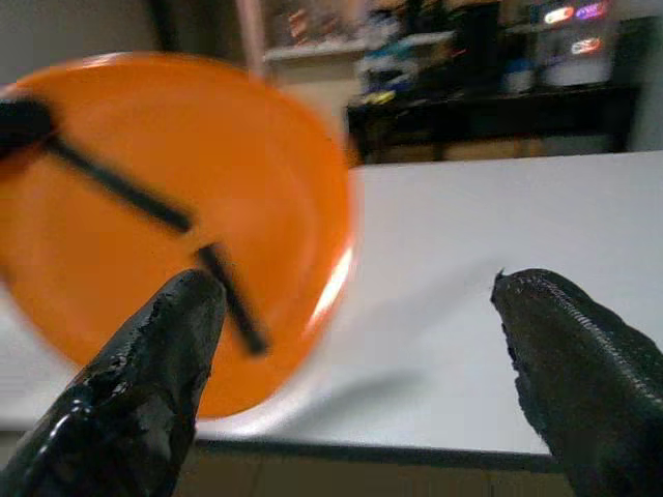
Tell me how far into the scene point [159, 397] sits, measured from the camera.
6.5 cm
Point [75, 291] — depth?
21.7 cm
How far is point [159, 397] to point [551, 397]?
6.9 cm
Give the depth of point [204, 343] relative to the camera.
8.5 cm
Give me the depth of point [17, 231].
22.2 cm
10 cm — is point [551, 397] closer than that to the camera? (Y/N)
Y
